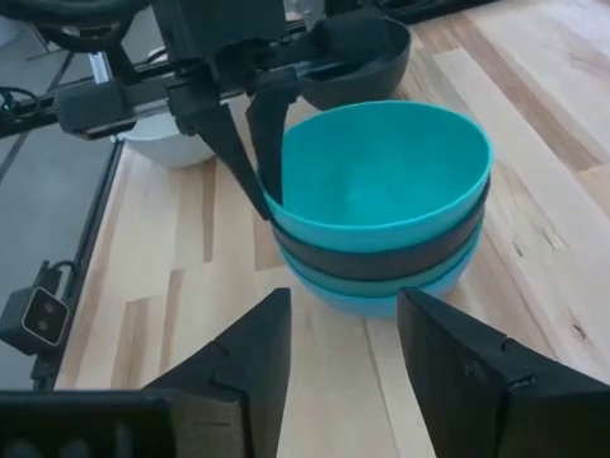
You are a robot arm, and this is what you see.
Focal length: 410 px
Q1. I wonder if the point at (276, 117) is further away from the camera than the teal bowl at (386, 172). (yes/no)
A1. No

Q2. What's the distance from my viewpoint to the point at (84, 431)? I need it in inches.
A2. 1.4 inches

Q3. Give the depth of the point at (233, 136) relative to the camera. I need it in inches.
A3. 9.7 inches

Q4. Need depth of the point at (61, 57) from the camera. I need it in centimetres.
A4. 323.2 centimetres

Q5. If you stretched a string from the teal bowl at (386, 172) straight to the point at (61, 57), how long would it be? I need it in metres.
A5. 3.740 metres

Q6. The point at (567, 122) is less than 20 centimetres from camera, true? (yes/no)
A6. No

